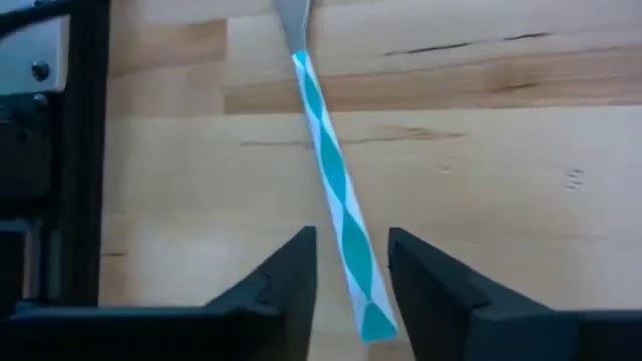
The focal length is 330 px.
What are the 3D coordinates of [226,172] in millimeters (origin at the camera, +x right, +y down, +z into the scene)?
(-45, -5, 151)

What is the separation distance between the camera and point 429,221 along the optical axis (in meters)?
0.128

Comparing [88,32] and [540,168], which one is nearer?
[540,168]

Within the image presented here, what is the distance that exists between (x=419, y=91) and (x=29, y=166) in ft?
0.556

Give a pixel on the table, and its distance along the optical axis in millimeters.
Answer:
(522, 181), 119 millimeters

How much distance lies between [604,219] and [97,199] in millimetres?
219

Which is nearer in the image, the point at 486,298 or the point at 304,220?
the point at 486,298

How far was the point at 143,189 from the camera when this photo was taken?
0.534 feet

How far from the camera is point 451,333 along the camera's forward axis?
6.5 cm

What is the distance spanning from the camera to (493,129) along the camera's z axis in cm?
12.2

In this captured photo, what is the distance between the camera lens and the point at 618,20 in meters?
0.111

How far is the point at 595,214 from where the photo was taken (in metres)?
0.113

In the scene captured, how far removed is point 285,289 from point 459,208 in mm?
86

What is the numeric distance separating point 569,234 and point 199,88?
0.543 feet

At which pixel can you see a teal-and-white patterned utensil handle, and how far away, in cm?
(336, 201), 13.2 cm

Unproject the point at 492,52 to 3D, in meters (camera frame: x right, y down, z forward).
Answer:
(0.064, -0.050, 0.122)

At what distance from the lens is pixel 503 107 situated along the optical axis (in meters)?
0.121

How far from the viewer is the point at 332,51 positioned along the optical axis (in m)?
0.137

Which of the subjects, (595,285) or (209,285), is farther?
(209,285)
